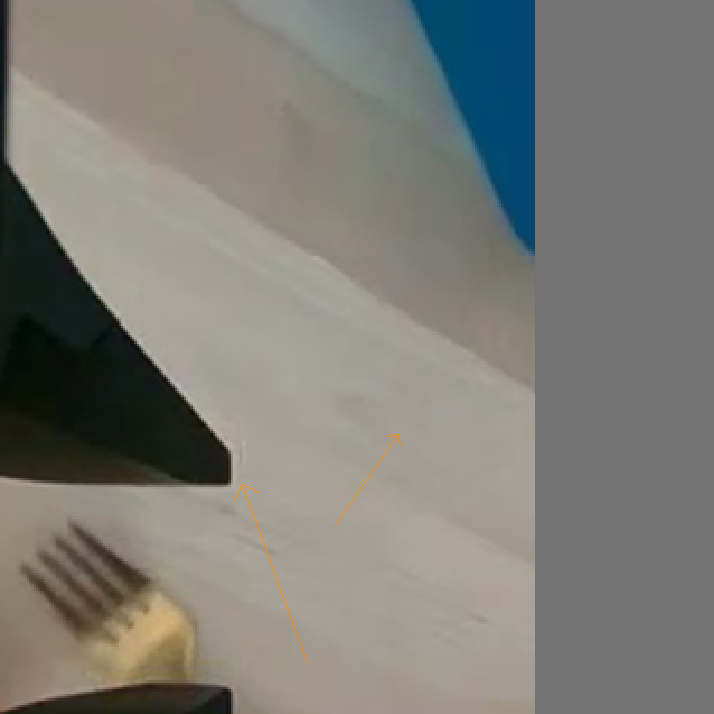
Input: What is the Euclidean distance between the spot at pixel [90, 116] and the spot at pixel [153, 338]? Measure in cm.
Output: 5.8 centimeters
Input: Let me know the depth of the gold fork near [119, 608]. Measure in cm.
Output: 23.5 centimeters
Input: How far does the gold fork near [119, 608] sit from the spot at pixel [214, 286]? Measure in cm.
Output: 8.8 centimeters
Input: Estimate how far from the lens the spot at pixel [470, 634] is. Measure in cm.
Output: 26.1 centimeters
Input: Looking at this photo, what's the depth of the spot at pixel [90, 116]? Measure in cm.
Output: 25.3 centimeters
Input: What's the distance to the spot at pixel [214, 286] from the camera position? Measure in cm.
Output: 25.5 centimeters
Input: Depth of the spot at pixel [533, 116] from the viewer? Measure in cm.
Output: 25.1 centimeters
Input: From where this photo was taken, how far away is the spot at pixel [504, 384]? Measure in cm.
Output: 27.4 centimeters
